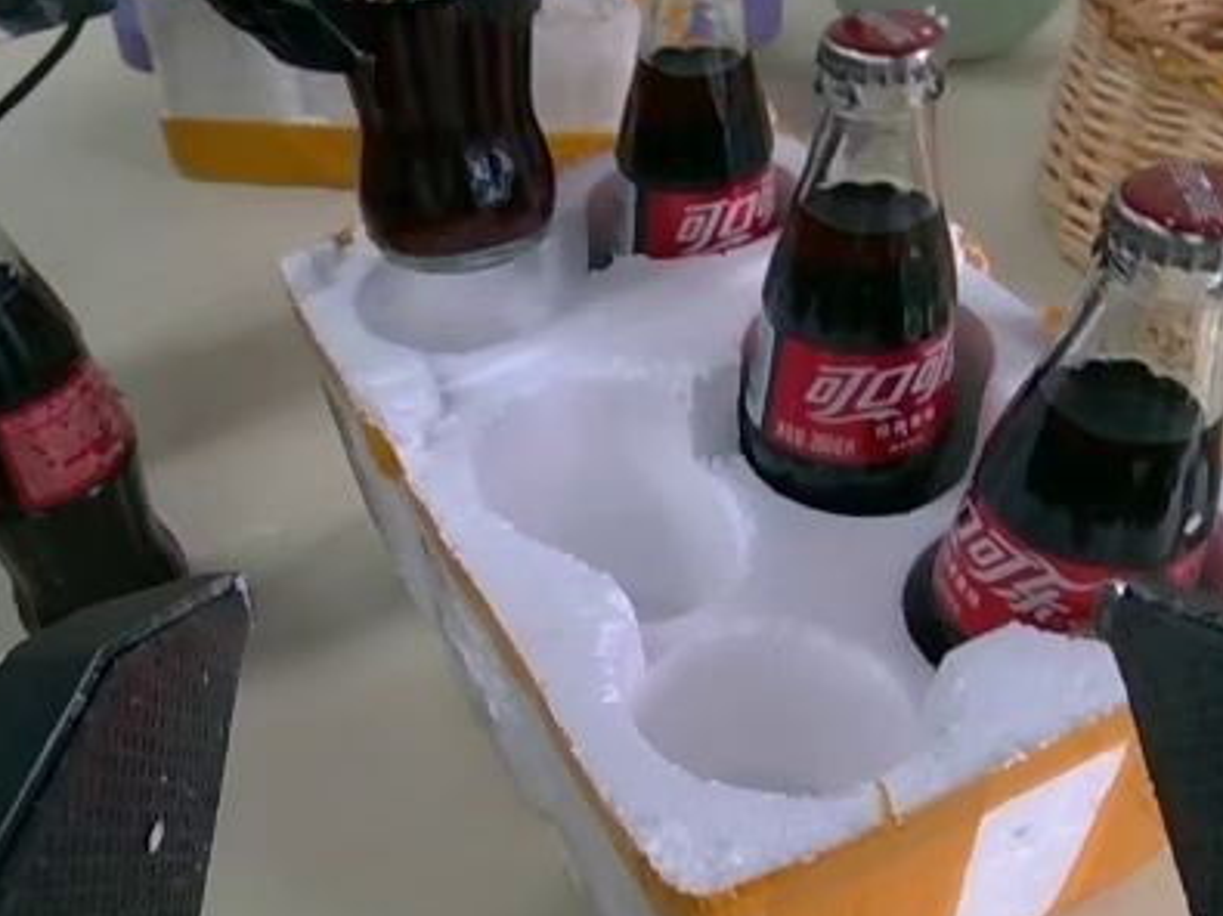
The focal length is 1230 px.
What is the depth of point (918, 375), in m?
0.297
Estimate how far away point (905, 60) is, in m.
0.254
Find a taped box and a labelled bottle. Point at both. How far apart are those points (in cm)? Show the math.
Taped box: pixel (800, 815), depth ≈ 22.5 cm
Labelled bottle: pixel (846, 354), depth ≈ 29.2 cm
Difference across the image ≈ 9.9 cm
Depth difference = 29.2 - 22.5 = 6.7 cm
Straight-line distance = √(difference across the image² + depth difference²) = √(9.9² + 6.7²) = 12.0 cm
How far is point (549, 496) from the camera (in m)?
0.322
